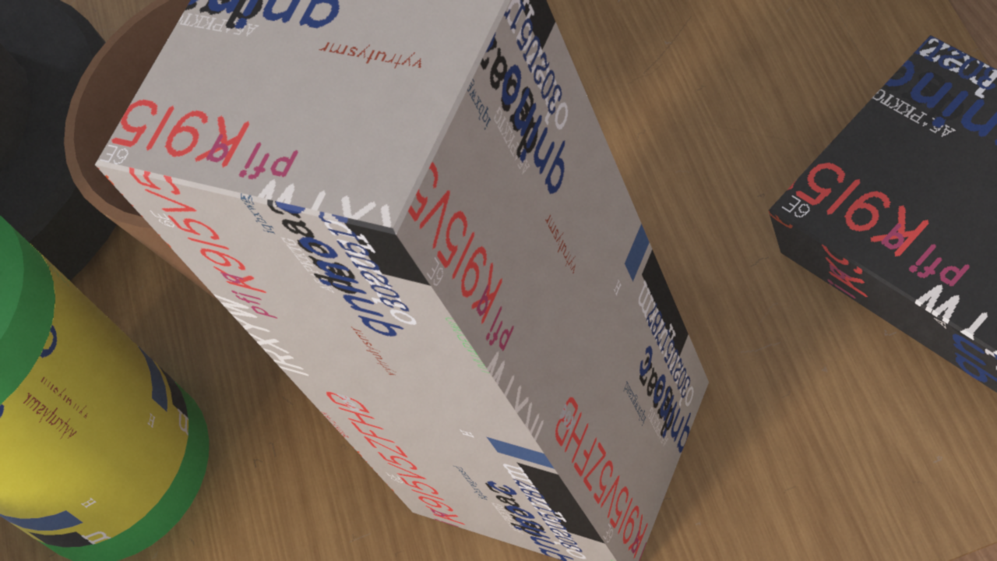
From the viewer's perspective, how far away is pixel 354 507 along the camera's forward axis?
490 mm

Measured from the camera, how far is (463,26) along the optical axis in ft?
1.02

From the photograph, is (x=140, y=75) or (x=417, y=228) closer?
(x=417, y=228)

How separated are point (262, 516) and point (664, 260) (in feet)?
0.49

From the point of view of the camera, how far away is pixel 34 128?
0.56 m

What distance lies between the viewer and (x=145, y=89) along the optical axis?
330 millimetres

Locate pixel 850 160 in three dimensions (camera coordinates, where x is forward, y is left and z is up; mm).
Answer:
(467, -103, 35)

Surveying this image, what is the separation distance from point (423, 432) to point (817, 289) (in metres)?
0.14

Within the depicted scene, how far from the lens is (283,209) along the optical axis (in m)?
0.30

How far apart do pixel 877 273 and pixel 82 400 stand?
0.23 m

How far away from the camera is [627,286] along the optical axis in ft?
1.31

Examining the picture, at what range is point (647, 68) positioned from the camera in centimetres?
54.0

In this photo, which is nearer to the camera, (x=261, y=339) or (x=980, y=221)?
(x=261, y=339)

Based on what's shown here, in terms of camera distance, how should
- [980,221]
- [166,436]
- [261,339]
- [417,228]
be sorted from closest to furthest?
1. [417,228]
2. [261,339]
3. [980,221]
4. [166,436]

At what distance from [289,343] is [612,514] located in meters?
0.10

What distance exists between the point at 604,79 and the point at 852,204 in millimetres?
116

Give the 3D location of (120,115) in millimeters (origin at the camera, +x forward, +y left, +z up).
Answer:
(467, 111, 48)

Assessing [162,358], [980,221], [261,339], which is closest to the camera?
[261,339]

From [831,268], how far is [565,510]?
115 mm

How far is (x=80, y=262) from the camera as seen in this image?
1.848ft

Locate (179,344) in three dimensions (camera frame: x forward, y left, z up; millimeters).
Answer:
(541, 108, -22)

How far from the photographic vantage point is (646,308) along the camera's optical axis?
0.42 meters

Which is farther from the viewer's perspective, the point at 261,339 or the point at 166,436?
the point at 166,436
